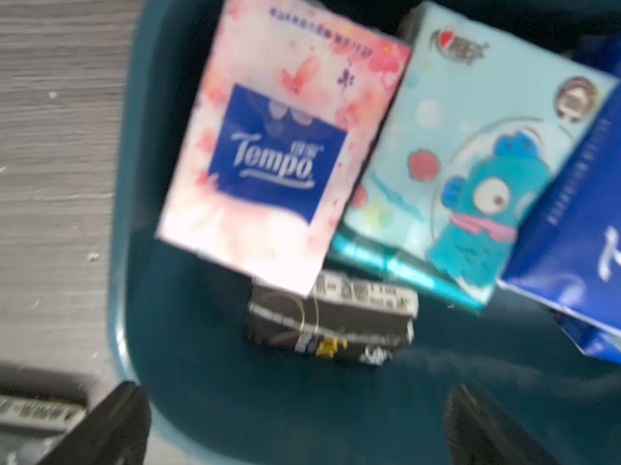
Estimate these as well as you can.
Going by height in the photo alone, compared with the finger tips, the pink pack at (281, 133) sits higher.
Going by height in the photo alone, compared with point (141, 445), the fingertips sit higher.
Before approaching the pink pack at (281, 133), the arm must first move 0.9 cm left and 5.3 cm up.
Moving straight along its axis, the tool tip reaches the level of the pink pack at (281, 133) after 3.4 cm.
